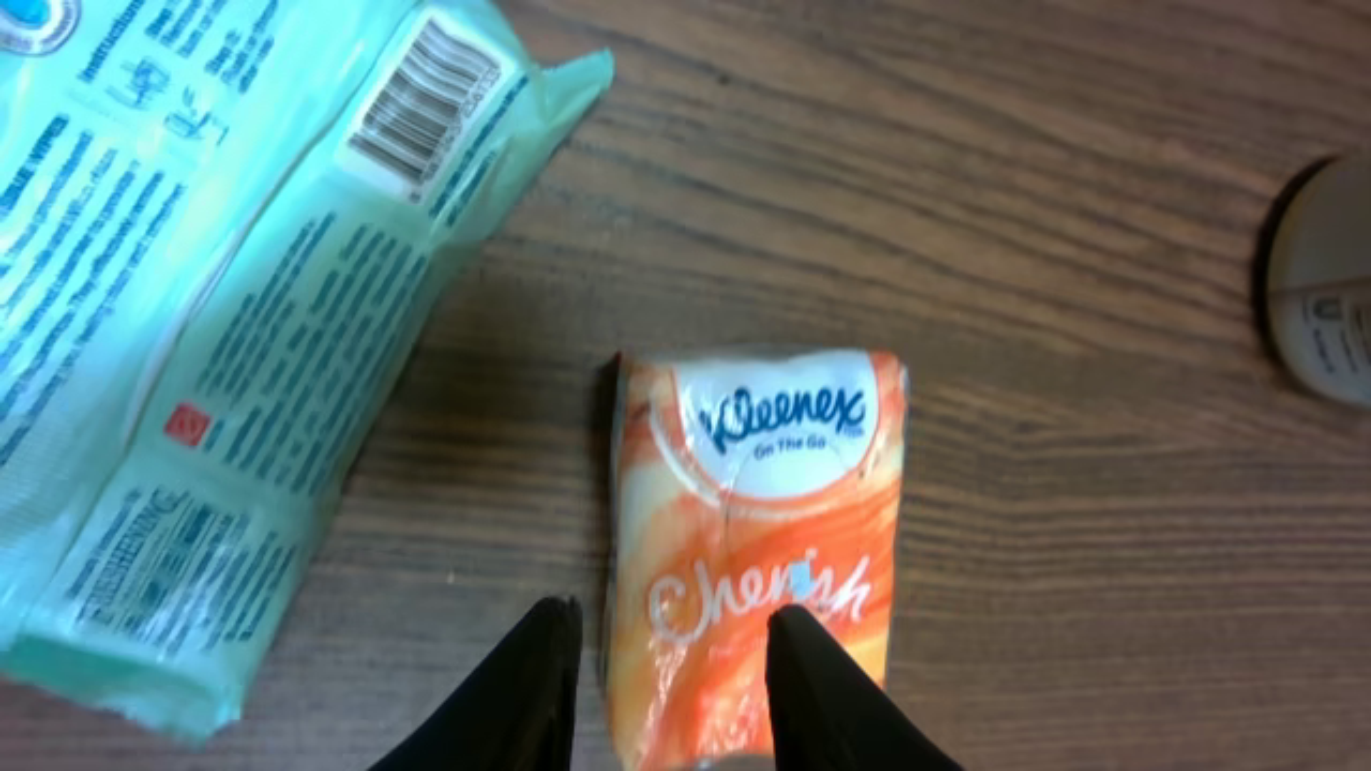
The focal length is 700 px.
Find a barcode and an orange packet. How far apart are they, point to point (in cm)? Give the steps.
Barcode: pixel (444, 73), depth ≈ 10.6 cm
Orange packet: pixel (759, 448), depth ≈ 11.7 cm
Offset in the image plane ≈ 7.7 cm
Depth offset = 11.7 − 10.6 = 1.1 cm
Straight-line distance = √(offset in the image plane² + depth offset²) = √(7.7² + 1.1²) = 7.8 cm
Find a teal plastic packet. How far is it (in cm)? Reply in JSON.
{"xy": [273, 153], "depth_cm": 9.9}
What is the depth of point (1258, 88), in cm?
17.6
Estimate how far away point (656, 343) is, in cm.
13.9
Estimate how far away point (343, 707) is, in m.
0.130
